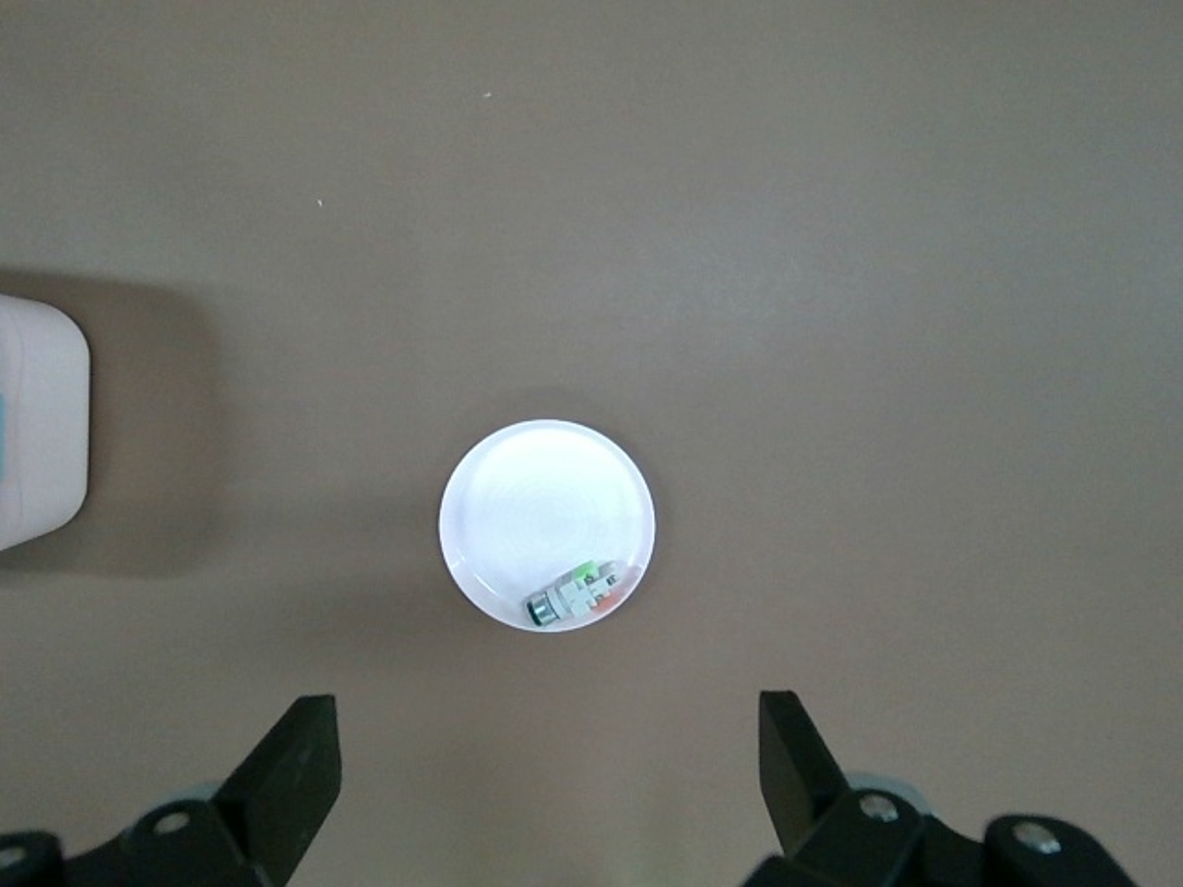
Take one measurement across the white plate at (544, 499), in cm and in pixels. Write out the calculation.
True span ≈ 18.4 cm
Edges: (440, 525), (655, 525)
Span in the image = 655 − 440 = 215 px
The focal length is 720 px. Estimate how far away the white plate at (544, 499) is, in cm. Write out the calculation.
Depth = focal length × true span / span in the image = 720 × 18.4 / 215 = 61.6 cm
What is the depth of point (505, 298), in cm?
60.9
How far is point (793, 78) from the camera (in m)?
0.59
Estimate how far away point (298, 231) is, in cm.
60.3
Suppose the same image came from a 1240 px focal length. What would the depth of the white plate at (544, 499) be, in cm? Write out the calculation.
Depth = focal length × true span / span in the image = 1240 × 18.4 / 215 = 106.1 cm
